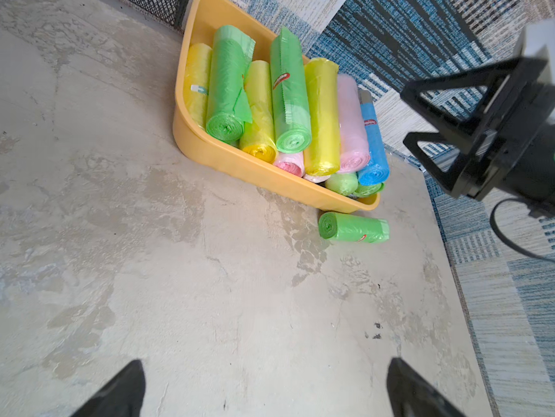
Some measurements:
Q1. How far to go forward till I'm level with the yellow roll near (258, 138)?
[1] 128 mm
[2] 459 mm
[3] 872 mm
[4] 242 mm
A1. [4]

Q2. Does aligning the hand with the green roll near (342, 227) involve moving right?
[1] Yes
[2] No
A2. [1]

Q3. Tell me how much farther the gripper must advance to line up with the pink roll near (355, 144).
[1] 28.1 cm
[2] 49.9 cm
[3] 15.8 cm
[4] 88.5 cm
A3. [1]

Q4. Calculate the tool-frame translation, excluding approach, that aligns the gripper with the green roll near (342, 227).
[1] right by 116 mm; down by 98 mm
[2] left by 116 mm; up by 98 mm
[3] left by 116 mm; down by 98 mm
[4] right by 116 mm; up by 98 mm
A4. [1]

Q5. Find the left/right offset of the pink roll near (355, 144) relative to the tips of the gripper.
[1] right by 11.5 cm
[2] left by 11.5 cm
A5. [1]

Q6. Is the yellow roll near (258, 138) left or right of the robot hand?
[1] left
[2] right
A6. [1]

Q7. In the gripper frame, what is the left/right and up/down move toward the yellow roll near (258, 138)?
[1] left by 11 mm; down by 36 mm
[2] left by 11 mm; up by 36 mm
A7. [2]

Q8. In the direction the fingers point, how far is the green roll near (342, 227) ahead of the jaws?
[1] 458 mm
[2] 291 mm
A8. [2]

